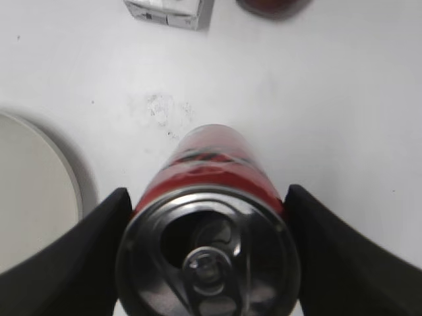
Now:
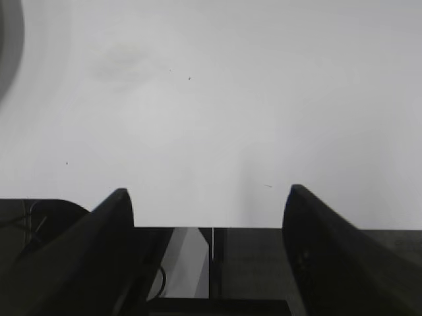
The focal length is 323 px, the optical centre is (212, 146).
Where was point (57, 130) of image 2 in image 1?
out of view
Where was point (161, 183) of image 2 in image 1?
out of view
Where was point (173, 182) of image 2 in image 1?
out of view
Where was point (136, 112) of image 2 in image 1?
out of view
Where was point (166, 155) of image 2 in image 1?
out of view
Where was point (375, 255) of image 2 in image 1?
on the gripper
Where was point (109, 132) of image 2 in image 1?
out of view
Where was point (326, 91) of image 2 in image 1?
out of view
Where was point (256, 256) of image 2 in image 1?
out of view
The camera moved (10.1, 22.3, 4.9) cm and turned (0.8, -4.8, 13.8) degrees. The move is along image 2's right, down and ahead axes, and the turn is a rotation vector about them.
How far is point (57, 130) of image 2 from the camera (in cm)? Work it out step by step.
In image 1: out of view, so can't triangulate
Depth ≈ 29.0 cm
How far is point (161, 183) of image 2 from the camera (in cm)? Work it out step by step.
In image 1: out of view, so can't triangulate
Depth ≈ 28.8 cm
